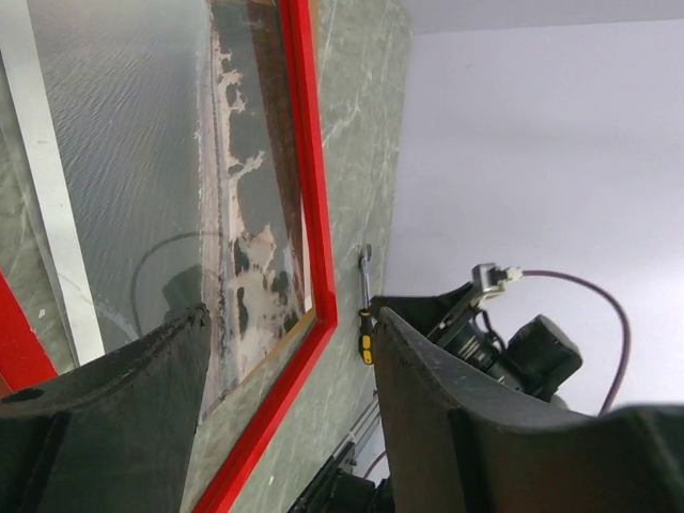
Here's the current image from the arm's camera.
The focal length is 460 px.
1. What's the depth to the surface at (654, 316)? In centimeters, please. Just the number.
78
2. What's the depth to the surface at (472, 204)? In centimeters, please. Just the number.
86
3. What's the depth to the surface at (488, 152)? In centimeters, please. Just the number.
84
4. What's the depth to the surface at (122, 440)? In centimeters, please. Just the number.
8
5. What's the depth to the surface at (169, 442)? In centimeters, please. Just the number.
10
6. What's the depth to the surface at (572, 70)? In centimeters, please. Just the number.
79
